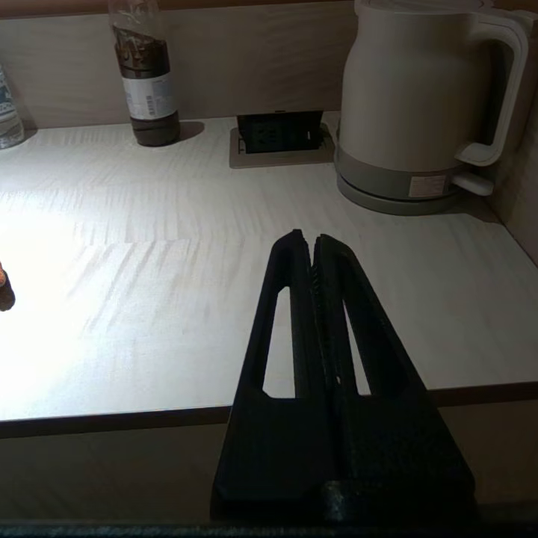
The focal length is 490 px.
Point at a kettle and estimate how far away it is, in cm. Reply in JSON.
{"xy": [412, 154], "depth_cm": 45.4}
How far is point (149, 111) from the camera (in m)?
0.624
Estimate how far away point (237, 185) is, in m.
0.561
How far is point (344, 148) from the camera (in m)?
0.508
